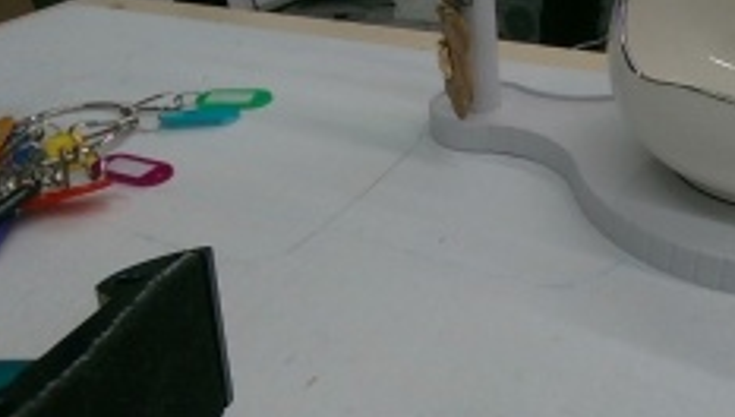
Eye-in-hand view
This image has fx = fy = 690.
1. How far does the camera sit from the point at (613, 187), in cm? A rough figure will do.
28 cm
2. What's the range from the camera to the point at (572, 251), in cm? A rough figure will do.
27 cm
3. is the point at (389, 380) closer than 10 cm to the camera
no
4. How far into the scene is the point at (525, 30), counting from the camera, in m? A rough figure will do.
1.61 m
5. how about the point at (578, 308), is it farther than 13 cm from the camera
yes
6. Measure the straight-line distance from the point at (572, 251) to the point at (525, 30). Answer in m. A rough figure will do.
1.44 m
